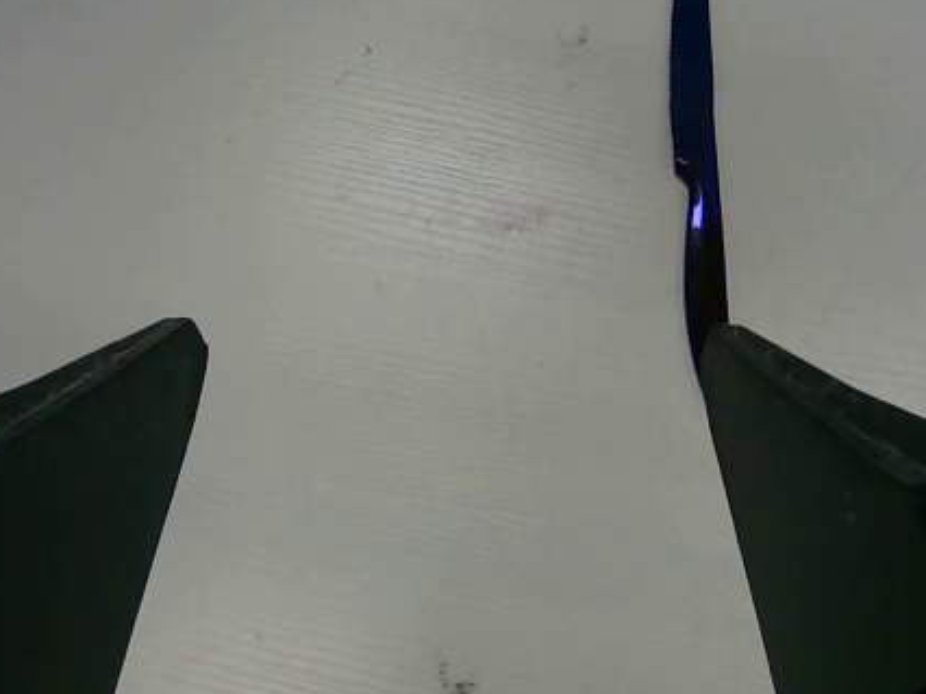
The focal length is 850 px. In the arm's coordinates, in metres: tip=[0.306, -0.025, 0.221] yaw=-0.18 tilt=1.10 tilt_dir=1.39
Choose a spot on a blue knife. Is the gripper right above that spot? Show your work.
Blue knife: at (692, 40)
Spot straight below the gripper: (466, 393)
Offset right in the image ~ 0.098 m
Offset up in the image ~ 0.153 m
Image right, in the arm's axes = (cos(yaw), sin(yaw)) = (cos(-0.18), sin(-0.18)) = (0.984, -0.179)
Image up, in the arm's axes = (-sin(yaw), cos(yaw)) = (0.179, 0.984)
Move = offset right * image right + offset up * image up = 0.098 * (0.984, -0.179) + 0.153 * (0.179, 0.984) = (0.124, 0.133) m
New position = tip + move = (0.306, -0.025) + (0.124, 0.133) = (0.430, 0.108) m
Length of the move = sqrt(0.124**2 + 0.133**2) = 0.182 m
Lined up (within 0.02 m)? 0.182 >= 0.02, so no
